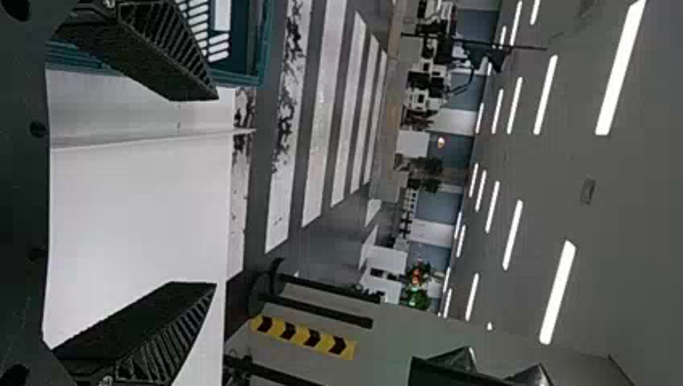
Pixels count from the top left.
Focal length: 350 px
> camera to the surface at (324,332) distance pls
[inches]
101.0 inches
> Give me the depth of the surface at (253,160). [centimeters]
224.4 centimeters
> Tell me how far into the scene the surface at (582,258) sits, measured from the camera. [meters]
3.437 meters
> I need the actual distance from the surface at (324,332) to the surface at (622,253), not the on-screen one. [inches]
96.6 inches
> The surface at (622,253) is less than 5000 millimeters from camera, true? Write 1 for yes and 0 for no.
1
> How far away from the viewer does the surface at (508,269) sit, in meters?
5.954 meters
